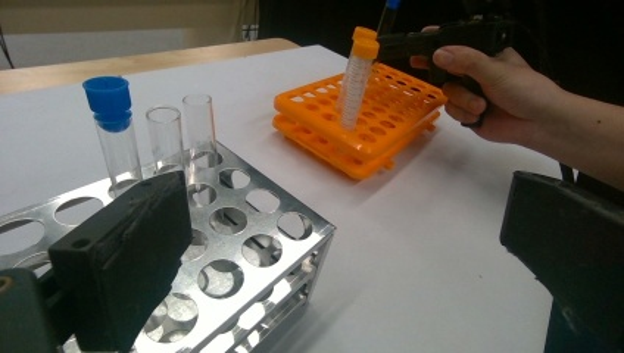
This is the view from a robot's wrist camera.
- the spot at pixel (586,124) z distance from camera: 296 millimeters
- the spot at pixel (610,222) distance to camera: 63 millimeters
- the spot at pixel (309,159) distance from lens: 342 millimeters
- camera distance difference the spot at pixel (502,155) vs the spot at pixel (180,109): 78 millimeters
- direct distance the spot at pixel (610,222)–the spot at pixel (502,155): 434 millimeters
- viewer distance to the spot at pixel (281,118): 351 millimeters
